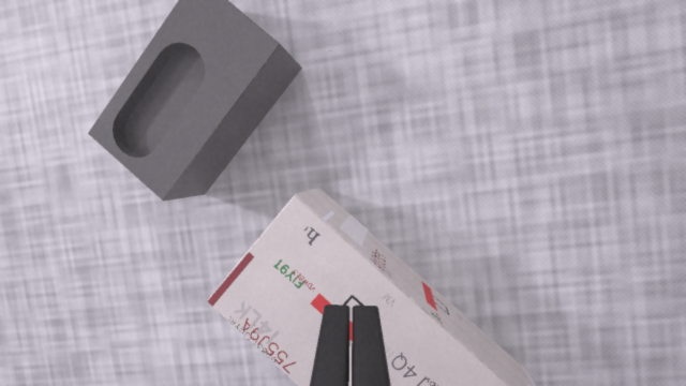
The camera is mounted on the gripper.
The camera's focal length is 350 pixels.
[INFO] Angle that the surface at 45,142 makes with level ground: 0°
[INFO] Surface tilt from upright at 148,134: 90°
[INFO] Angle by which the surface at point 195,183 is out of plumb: 0°
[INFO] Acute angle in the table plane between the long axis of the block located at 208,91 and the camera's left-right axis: 50°
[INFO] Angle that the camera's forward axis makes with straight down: 9°
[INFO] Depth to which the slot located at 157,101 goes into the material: 0.8 cm
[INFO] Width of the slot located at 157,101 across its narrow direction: 2.7 cm
